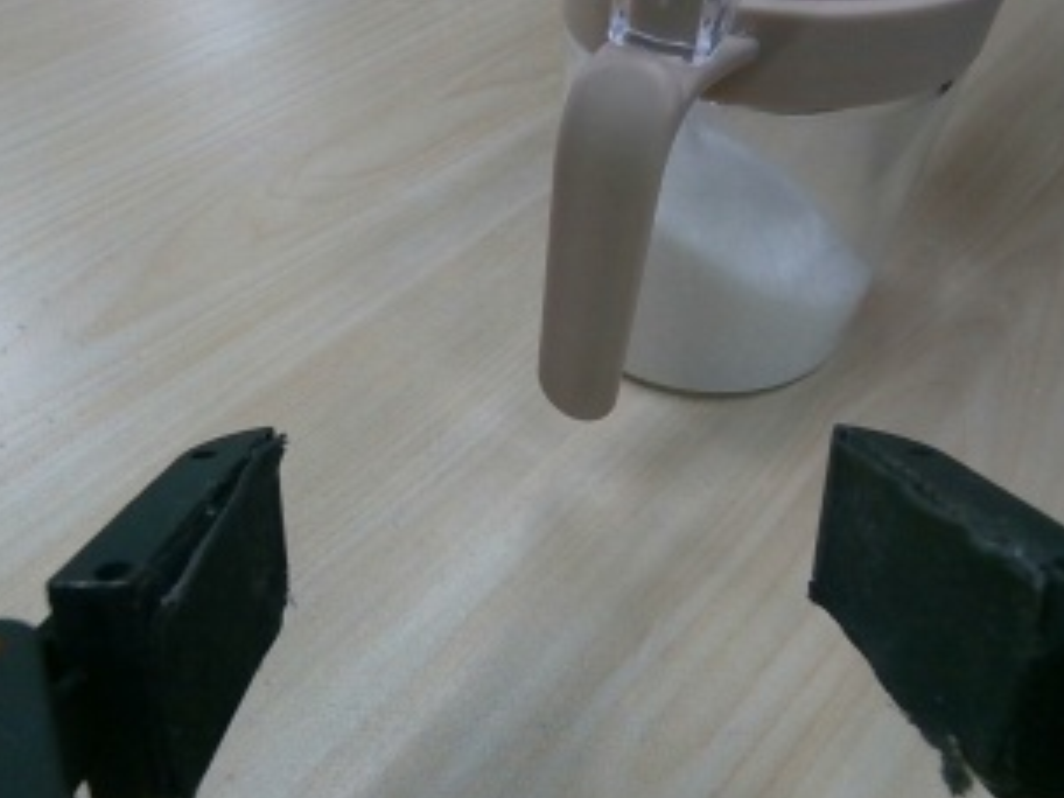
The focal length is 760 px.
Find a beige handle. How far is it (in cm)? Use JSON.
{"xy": [635, 89], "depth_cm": 11.2}
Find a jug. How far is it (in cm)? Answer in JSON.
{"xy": [754, 113], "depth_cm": 13.3}
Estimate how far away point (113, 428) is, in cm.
18.8
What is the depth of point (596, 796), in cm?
13.2
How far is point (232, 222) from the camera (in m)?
0.240
